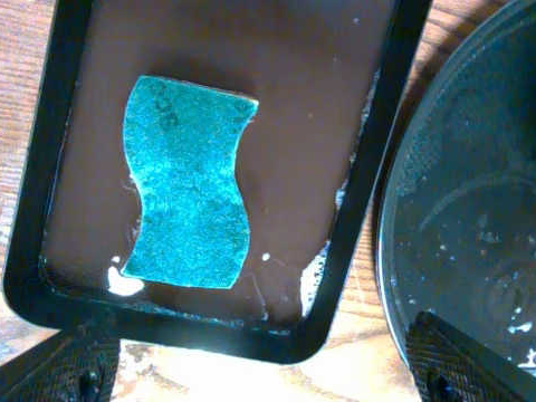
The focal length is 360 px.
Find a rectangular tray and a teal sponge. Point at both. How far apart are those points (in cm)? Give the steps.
Rectangular tray: at (38, 223), depth ≈ 20.8 cm
Teal sponge: at (189, 184), depth ≈ 21.4 cm
Offset across the image ≈ 8.9 cm
Depth offset = 21.4 - 20.8 = 0.6 cm
Straight-line distance = sqrt(offset across the image^2 + depth offset^2) = sqrt(8.9^2 + 0.6^2) = 8.9 cm
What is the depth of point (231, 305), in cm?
24.6
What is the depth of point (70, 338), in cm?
7.4
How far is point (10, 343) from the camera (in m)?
0.23
